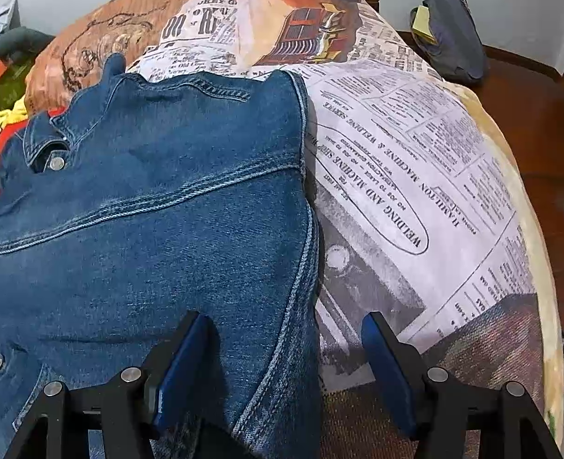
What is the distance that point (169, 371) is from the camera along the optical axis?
0.072 meters

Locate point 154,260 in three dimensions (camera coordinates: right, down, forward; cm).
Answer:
(-6.5, 1.5, 13.5)

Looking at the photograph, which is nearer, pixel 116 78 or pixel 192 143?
pixel 192 143

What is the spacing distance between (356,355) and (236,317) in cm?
5.6

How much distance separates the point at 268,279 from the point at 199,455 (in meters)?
0.083

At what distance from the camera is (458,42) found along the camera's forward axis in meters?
0.852

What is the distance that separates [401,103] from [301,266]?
0.161 metres

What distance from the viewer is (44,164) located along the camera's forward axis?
0.716ft

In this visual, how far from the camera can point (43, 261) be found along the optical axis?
14.7cm

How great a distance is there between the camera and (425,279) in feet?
0.413

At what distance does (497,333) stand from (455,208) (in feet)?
0.246

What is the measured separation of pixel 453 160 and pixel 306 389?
166mm

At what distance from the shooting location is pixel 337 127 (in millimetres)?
186

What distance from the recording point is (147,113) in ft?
0.715

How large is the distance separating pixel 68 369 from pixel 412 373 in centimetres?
16.0

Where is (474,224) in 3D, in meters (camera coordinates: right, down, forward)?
(0.111, -0.005, 0.138)

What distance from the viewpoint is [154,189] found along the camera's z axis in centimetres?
16.2

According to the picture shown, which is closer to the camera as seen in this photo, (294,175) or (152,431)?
(152,431)

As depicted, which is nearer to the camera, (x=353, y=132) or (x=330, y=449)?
(x=330, y=449)

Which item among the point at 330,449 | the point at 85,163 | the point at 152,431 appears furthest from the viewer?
the point at 85,163

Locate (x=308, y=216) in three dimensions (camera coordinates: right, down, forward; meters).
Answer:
(0.013, -0.007, 0.140)

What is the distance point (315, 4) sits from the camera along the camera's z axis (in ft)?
1.243

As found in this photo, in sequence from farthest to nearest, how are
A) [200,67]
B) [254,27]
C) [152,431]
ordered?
[254,27], [200,67], [152,431]
